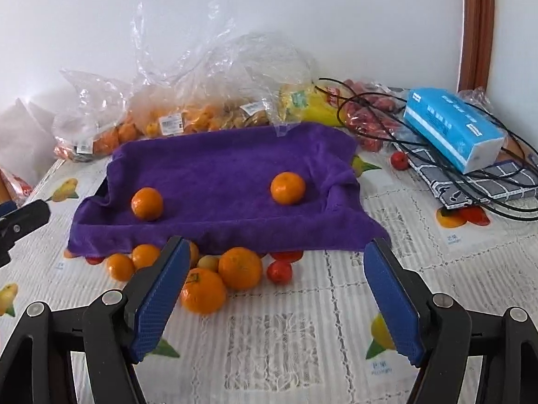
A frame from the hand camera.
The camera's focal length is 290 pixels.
Destination is the small red fruit @ column 280, row 271. Moving the purple towel @ column 213, row 180 there: closer to the camera or farther from the camera? closer
Using the wrist camera's axes, express the position of the small red fruit @ column 280, row 271 relative to the small smooth orange @ column 288, row 186 as left/right, up/down and forward/back distances. (Unit: cm) left: 1.0 centimeters, then down: 7.4 centimeters, then back: 7.8 centimeters
Judging by the image, which way, down or up, should the small red fruit @ column 280, row 271 go to reach the purple towel @ column 213, row 180? up
In this gripper camera view, is the small smooth orange @ column 288, row 186 too wide to fit between fingers that open to 2 centimeters? yes
